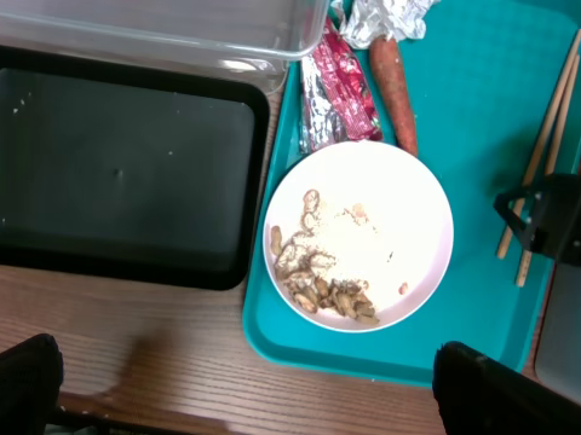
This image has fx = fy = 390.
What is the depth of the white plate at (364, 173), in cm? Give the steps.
Physical size: about 18.6 cm
Edge pixels: (263, 236), (452, 236)
Apparent size = 452 - 263 = 189 px
Distance from the camera = focal length * physical size / apparent size = 390 * 18.6 / 189 = 38.4 cm
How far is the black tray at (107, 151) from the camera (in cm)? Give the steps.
Physical size: about 19.9 cm
Edge pixels: (87, 273), (114, 64)
Apparent size = sqrt((114 - 87)^2 + (273 - 64)^2) = 211 px
Distance from the camera = focal length * physical size / apparent size = 390 * 19.9 / 211 = 36.8 cm
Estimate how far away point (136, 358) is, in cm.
39.7
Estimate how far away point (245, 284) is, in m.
0.395
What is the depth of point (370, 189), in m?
0.388
